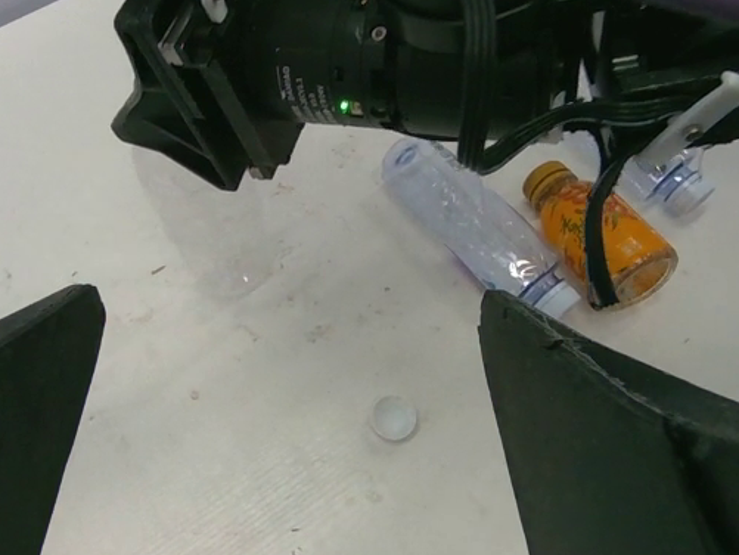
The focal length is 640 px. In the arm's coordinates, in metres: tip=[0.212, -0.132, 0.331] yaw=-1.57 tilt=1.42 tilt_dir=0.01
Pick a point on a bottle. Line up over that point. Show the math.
Bottle: pixel (463, 213)
Where the gripper would land: (315, 501)
Error right in the image ≈ 0.115 m
Error up in the image ≈ 0.208 m
Image right, in the arm's axes = (cos(yaw), sin(yaw)) = (cos(-1.57), sin(-1.57)) = (0.001, -1.000)
Image up, in the arm's axes = (-sin(yaw), cos(yaw)) = (1.000, 0.001)
Move = error right × image right + error up × image up = 0.115 × (0.001, -1.000) + 0.208 × (1.000, 0.001) = (0.208, -0.115) m
Target = tip + move = (0.212, -0.132) + (0.208, -0.115) = (0.420, -0.247) m
Distance to move = √(0.208² + (-0.115)²) = 0.238 m
Lined up to begin with (within 0.02 m)? 0.238 ≥ 0.02, so no
